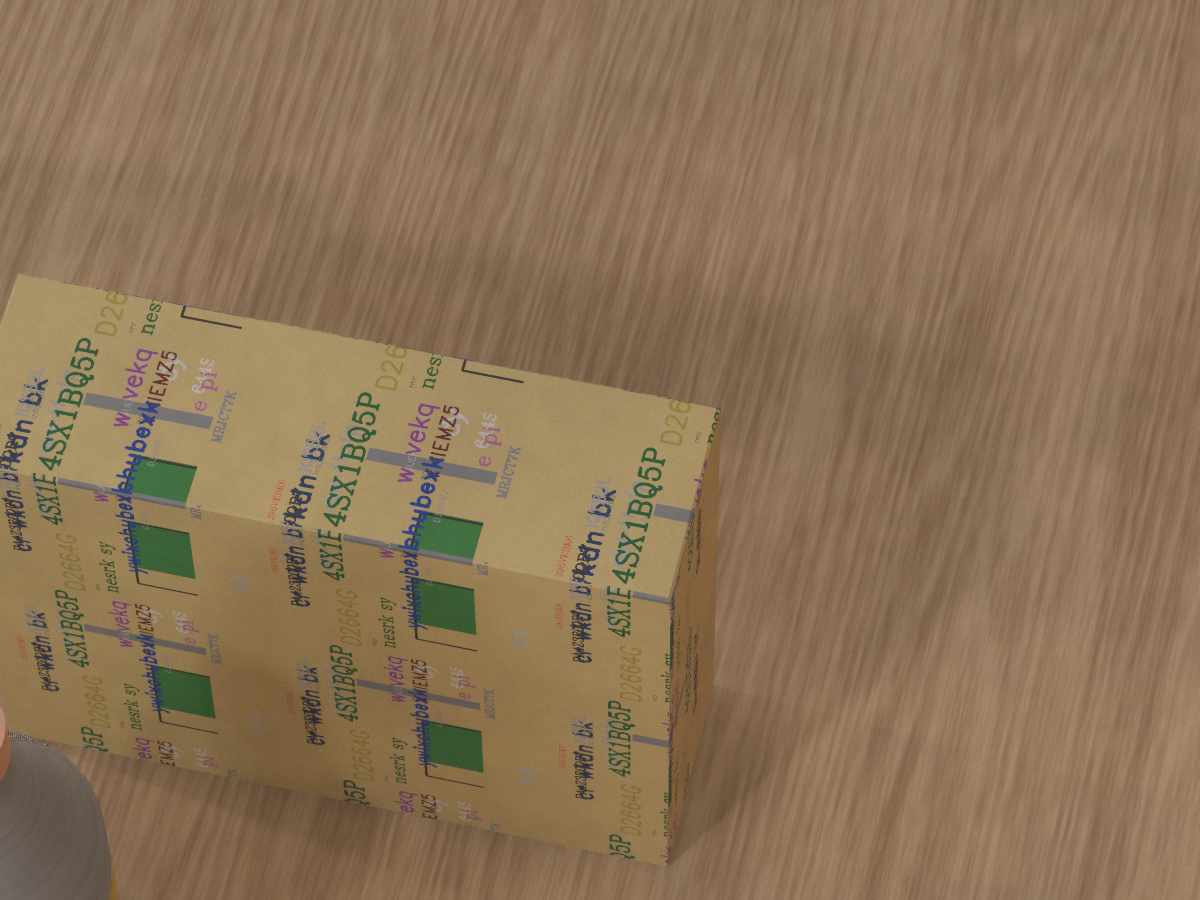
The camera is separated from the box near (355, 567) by 1.40 metres.
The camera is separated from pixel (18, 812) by 1.32 metres.
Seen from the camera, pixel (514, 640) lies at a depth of 1.42 metres.
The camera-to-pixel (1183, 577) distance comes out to 1.56 metres.
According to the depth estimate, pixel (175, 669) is 1.48 metres from the camera.
